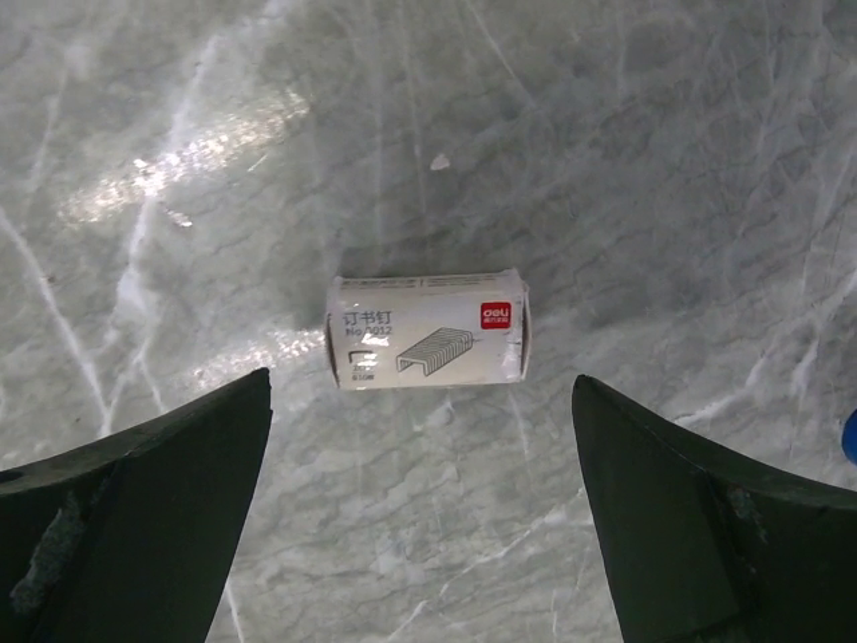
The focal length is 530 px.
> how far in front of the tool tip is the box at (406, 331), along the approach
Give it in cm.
About 1.1 cm along the axis.
